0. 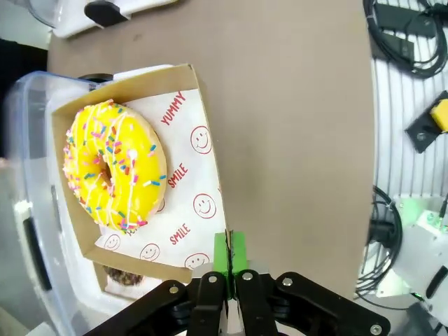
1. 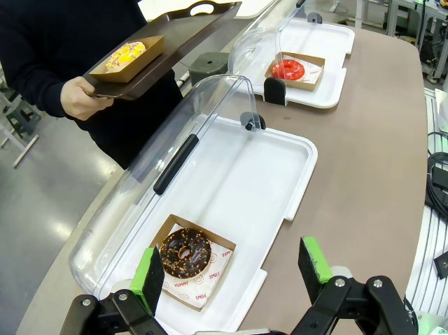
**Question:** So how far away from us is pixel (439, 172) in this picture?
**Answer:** 538mm.

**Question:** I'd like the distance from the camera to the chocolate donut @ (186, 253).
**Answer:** 419mm.

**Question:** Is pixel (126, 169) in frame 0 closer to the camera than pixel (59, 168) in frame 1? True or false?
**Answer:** True.

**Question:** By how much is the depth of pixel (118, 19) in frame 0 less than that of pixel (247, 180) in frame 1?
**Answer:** 155mm.

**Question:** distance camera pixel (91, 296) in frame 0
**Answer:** 442mm.

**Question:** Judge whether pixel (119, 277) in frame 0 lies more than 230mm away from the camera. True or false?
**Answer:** True.

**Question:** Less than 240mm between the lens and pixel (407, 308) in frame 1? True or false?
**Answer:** False.

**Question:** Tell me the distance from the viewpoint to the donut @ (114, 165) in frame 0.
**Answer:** 149mm.

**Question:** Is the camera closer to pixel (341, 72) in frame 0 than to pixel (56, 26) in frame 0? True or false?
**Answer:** True.

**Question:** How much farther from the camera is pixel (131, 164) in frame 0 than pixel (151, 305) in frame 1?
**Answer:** 44mm.

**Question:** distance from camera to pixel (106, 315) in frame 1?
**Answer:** 82mm.

